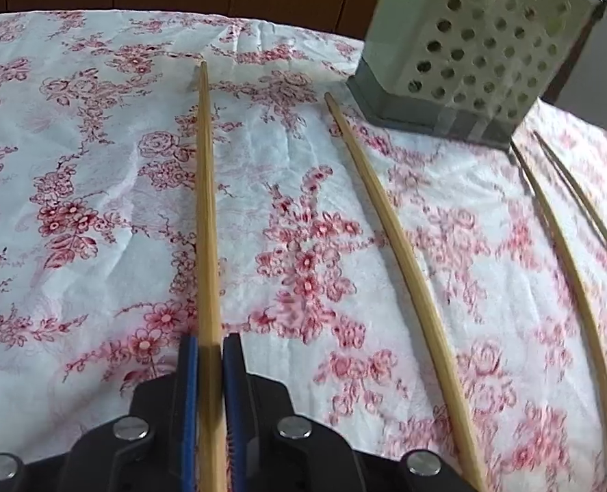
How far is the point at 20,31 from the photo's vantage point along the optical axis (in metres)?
0.223

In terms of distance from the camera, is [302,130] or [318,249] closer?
[318,249]

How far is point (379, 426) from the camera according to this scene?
129mm

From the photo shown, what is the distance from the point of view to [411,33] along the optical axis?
8.01 inches

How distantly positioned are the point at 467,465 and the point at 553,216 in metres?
0.181

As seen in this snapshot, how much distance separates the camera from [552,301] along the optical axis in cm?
19.7

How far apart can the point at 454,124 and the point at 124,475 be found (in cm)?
26.6

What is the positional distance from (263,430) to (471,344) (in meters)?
0.113

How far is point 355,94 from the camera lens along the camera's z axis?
0.261 m

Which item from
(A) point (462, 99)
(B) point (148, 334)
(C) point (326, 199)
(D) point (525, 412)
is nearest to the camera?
(B) point (148, 334)

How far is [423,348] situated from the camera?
15.4 cm

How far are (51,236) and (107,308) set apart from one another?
0.039 m

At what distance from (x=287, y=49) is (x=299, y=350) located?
0.753 ft

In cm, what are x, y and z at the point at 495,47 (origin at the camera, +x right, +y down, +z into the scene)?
(12.1, -11.5, 21.3)

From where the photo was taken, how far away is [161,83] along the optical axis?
0.215m

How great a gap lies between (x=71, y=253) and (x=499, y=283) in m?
0.189

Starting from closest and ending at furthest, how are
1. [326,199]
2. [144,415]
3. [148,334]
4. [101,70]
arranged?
1. [144,415]
2. [148,334]
3. [326,199]
4. [101,70]

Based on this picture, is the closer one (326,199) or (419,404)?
(419,404)

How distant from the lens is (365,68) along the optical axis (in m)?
0.253

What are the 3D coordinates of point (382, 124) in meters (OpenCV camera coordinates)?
(0.051, -0.073, 0.248)

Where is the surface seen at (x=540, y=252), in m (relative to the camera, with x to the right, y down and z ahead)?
(0.141, 0.004, 0.219)

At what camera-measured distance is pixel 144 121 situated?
0.622 ft

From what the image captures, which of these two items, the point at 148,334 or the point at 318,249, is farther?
the point at 318,249
